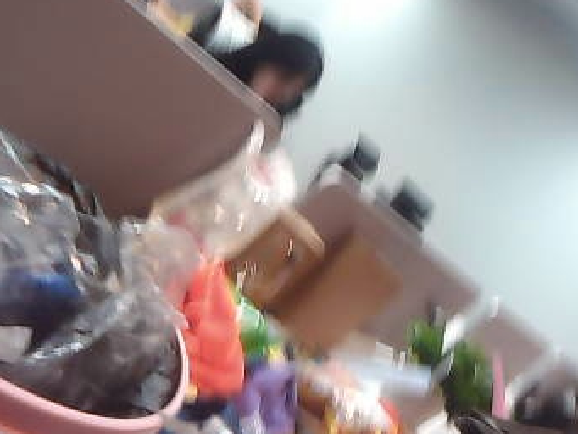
farther from camera: the spot at pixel (487,344) than the spot at pixel (548,156)?
No

Which is the more distant of the spot at pixel (31,33) and the spot at pixel (478,428)?
The spot at pixel (31,33)

From where this photo was taken, how far away is the spot at pixel (136,307)?
395 millimeters

